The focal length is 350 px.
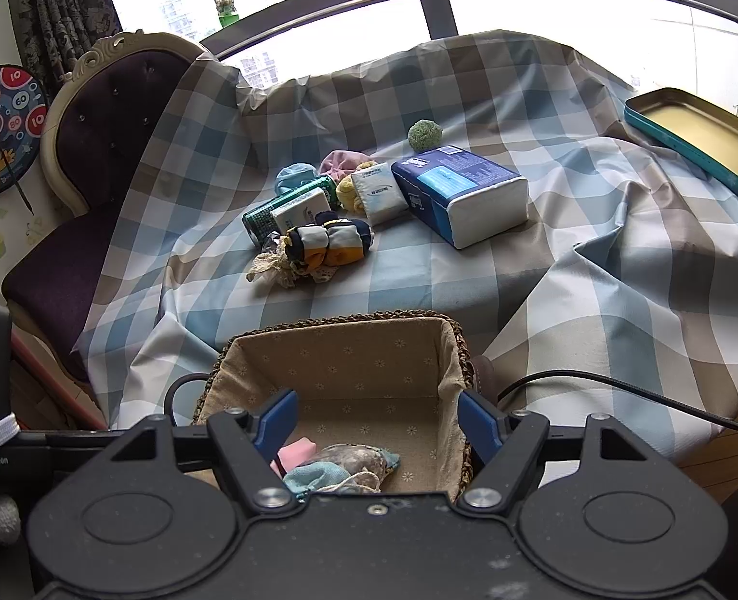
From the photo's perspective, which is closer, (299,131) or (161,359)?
(161,359)

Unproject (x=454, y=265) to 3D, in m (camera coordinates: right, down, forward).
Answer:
(0.086, -0.035, 0.355)

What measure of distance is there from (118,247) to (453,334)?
69.3 centimetres

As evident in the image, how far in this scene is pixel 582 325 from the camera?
231 mm

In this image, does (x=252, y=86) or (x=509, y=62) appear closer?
(x=509, y=62)

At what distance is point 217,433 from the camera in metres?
0.08

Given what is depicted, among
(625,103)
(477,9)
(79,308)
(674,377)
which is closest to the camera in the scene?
(674,377)

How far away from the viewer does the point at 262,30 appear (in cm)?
74.8

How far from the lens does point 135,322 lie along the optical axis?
0.48 metres

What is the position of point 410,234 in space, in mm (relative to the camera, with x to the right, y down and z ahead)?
(49, -77, 420)

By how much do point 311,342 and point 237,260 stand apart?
240mm

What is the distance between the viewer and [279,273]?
1.410 ft

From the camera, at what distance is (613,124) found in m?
0.48

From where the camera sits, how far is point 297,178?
1.990 feet

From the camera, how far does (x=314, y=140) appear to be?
2.379ft

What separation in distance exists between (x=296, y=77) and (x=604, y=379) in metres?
0.81

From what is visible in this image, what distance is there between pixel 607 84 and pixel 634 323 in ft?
1.99

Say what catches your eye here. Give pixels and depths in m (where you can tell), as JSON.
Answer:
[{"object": "toy dartboard", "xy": [11, 129]}, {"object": "big window", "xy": [563, 8]}, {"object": "lined wicker basket", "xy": [447, 337], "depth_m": 0.282}, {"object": "purple tufted chair", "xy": [100, 149], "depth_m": 0.628}, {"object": "checked cloth", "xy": [586, 259], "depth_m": 0.281}]
